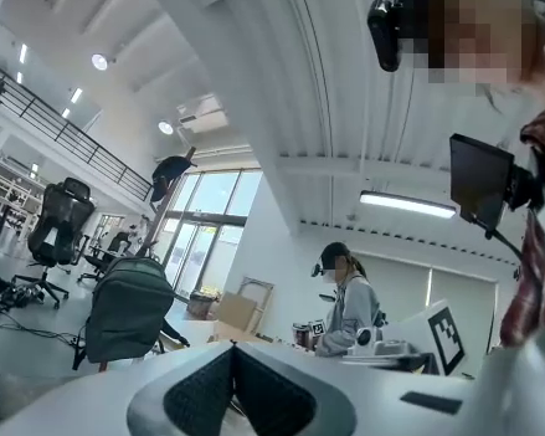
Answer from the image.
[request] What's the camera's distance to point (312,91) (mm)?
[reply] I'd estimate 1720 mm.
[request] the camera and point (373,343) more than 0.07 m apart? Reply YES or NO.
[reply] YES.
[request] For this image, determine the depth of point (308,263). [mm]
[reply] I'd say 3828 mm.
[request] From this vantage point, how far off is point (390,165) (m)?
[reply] 2.11 m, roughly.
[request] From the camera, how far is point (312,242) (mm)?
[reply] I'd estimate 4033 mm.
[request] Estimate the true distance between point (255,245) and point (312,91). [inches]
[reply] They're about 130 in apart.
